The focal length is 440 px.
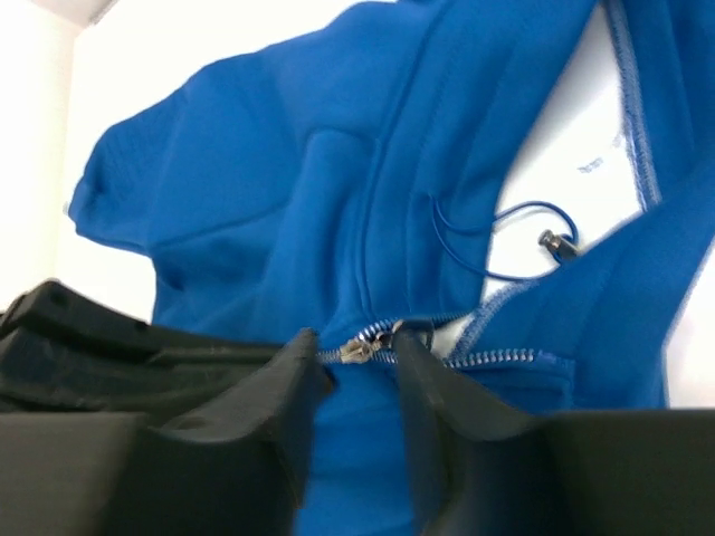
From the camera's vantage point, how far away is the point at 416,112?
0.236 m

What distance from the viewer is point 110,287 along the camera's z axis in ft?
1.846

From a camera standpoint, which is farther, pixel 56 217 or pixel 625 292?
pixel 56 217

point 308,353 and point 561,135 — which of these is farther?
point 561,135

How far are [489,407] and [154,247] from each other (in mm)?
340

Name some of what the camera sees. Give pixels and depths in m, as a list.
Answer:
- blue drawcord [537,204]: 0.219 m

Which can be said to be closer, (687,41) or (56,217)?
(687,41)

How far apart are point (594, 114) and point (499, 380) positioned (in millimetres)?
134

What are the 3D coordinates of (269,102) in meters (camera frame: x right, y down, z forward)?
(-0.068, -0.129, 0.335)

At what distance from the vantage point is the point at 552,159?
219mm

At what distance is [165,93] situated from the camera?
0.520 m

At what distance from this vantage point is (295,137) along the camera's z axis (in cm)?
30.5

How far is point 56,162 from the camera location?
2.492ft

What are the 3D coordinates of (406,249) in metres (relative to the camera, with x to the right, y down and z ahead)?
(0.025, -0.012, 0.240)

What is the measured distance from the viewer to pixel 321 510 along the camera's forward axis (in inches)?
9.56

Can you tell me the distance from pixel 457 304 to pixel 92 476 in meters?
0.210

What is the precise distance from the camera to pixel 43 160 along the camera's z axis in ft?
2.448

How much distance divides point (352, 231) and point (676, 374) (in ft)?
0.550
